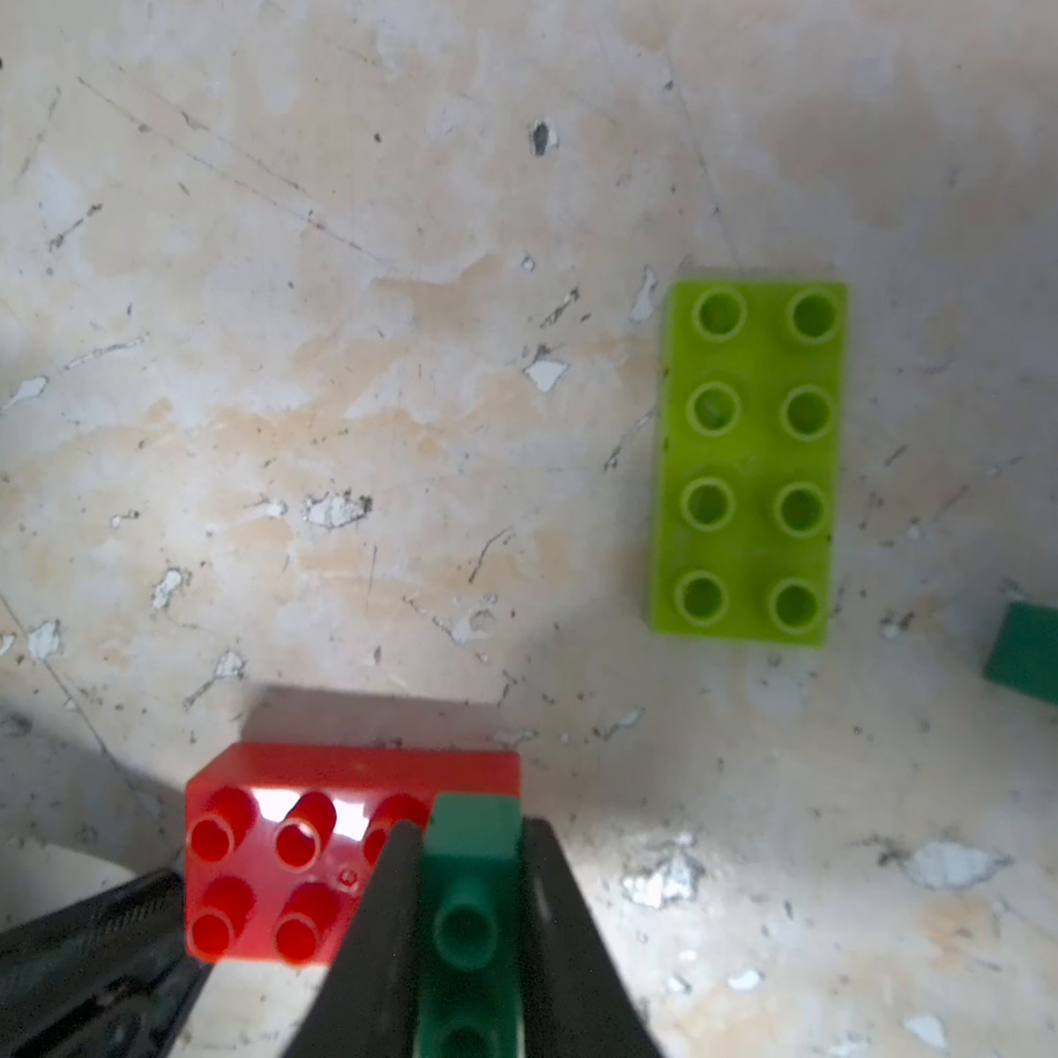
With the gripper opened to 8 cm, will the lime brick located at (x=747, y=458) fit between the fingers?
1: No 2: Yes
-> 2
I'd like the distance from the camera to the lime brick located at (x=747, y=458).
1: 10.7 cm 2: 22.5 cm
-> 1
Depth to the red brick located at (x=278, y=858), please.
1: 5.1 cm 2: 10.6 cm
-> 2
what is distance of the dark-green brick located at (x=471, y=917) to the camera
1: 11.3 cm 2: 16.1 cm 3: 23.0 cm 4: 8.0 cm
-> 4
